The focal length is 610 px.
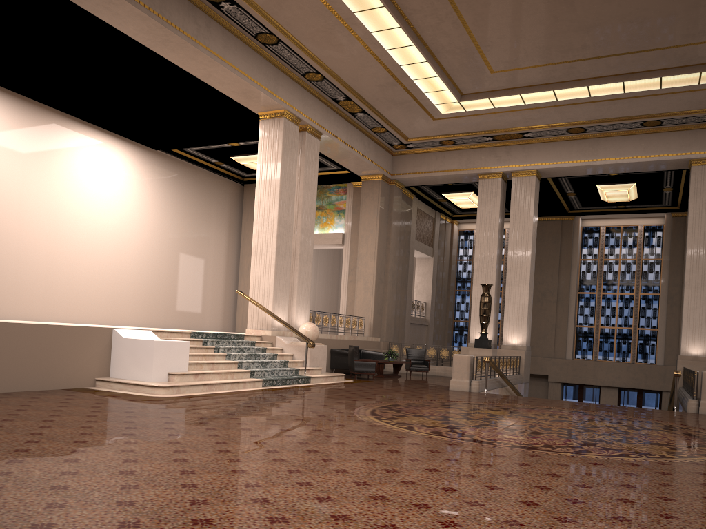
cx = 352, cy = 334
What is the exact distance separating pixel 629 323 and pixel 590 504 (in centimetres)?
2149

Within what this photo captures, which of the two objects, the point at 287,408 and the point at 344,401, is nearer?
the point at 287,408

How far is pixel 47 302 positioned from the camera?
50.6 ft

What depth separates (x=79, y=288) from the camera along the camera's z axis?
16.2 metres

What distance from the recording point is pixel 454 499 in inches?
161

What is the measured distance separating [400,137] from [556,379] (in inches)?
449

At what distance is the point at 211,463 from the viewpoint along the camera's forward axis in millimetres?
4735

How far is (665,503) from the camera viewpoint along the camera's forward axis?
4.33m

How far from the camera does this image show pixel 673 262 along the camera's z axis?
22.4 m

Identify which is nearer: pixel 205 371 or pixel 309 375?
pixel 205 371

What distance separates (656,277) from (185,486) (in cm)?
2323

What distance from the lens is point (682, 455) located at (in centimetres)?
651

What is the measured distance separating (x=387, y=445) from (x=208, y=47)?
30.8ft

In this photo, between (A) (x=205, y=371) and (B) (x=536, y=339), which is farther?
(B) (x=536, y=339)

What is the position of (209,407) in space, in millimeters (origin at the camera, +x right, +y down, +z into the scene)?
(-1914, 976, 8086)

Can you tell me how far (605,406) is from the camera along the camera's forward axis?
462 inches

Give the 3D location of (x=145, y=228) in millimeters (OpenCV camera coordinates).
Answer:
(-6206, -3173, 18195)

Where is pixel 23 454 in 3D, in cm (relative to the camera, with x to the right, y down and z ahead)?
(-252, 92, 466)

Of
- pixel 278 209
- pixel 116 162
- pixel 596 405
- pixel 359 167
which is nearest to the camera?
pixel 596 405

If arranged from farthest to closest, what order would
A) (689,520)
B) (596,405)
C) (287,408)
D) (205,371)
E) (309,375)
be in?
(309,375), (596,405), (205,371), (287,408), (689,520)

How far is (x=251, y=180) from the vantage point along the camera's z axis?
71.3 ft

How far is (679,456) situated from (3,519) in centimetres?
624

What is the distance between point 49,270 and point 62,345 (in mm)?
7301
